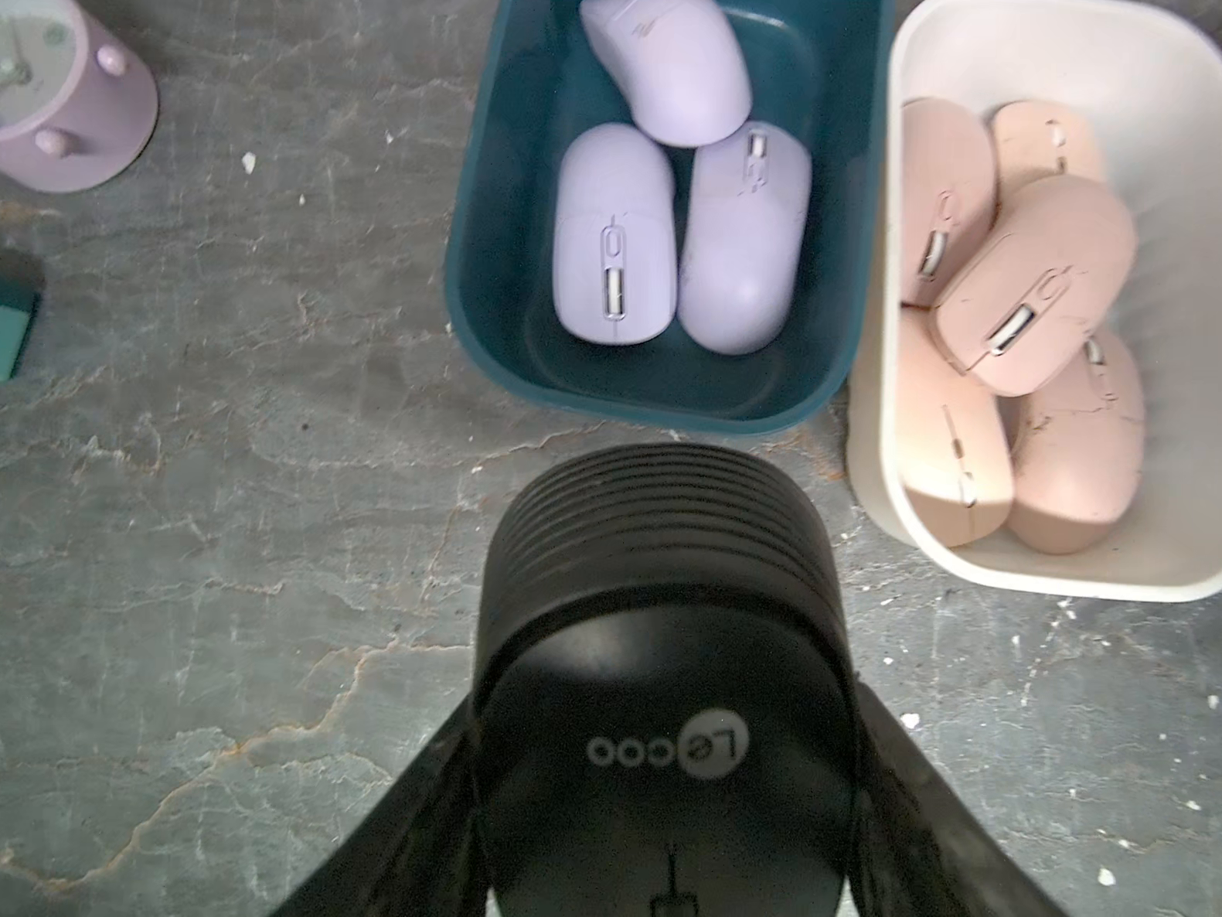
What gripper opening do I need for the oval plastic mouse at pixel (614, 274)?
=> Around 2.2 inches.
Farther one, the teal box at pixel (815, 35) or the oval plastic mouse at pixel (614, 274)?
=> The teal box.
What is the real-world size of the oval plastic mouse at pixel (614, 274) at its longest?
=> Around 3.9 inches.
If I'm looking through this camera, how far away is the lavender alarm clock at pixel (63, 100)?
=> Around 9.2 inches.
